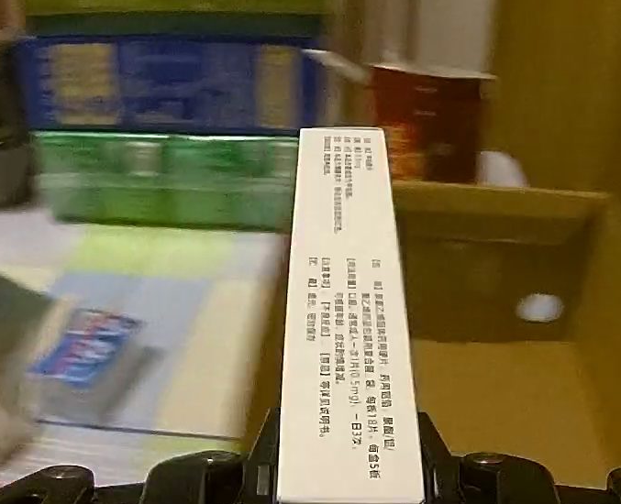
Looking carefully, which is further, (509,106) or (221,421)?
(509,106)

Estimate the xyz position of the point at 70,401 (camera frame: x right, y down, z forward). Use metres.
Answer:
(-0.148, 0.091, 0.400)

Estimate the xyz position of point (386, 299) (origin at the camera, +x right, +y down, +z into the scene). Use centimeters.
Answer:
(1.2, 0.8, 11.2)

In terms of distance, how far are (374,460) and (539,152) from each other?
71.1 cm

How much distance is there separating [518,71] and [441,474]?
2.205 feet

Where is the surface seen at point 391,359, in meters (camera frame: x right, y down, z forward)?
(0.012, 0.016, 0.102)

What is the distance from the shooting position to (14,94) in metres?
0.577

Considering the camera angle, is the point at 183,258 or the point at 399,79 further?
the point at 183,258

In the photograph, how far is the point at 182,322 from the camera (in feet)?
1.623

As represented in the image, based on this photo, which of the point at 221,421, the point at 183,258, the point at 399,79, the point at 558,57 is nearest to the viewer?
the point at 221,421

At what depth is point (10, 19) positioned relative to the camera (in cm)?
141.0

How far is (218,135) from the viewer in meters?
0.556

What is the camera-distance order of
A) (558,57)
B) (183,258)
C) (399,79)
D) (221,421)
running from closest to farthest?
(221,421), (399,79), (183,258), (558,57)

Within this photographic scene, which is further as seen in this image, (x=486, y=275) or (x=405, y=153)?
(x=405, y=153)

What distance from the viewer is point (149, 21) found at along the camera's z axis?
50.9 centimetres

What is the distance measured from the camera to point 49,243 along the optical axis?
0.580 metres

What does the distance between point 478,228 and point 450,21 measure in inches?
23.74

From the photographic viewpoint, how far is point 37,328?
1.475 ft

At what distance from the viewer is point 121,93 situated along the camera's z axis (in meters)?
0.545

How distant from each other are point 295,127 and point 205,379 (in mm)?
218

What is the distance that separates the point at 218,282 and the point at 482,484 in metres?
0.457

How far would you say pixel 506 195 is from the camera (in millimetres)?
406

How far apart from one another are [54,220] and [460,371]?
1.280ft
